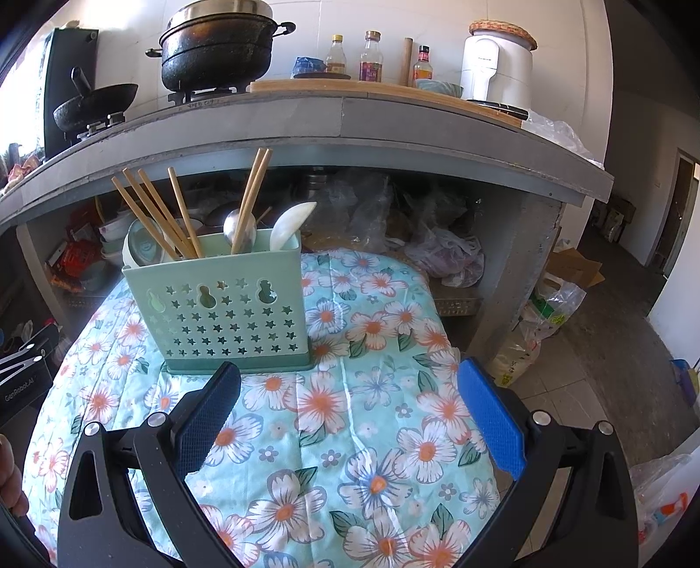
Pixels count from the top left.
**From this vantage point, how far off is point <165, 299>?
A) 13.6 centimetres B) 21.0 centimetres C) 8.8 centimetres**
B) 21.0 centimetres

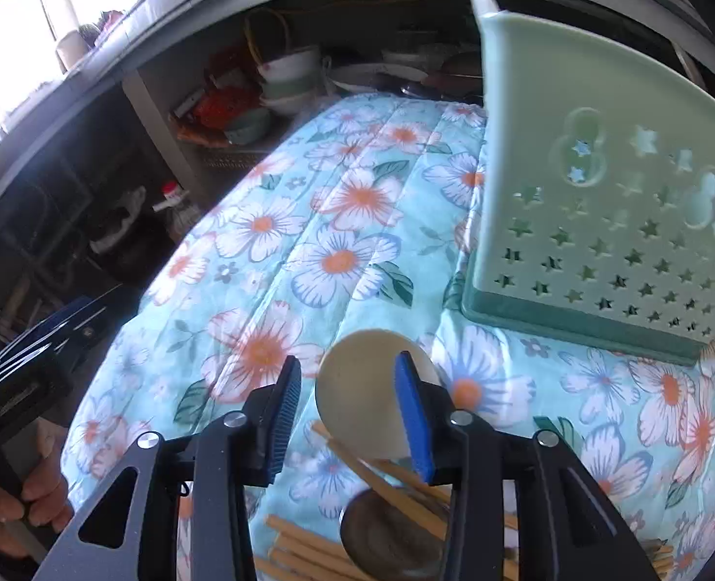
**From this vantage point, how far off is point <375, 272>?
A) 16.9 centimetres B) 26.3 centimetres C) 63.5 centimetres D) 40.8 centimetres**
A) 16.9 centimetres

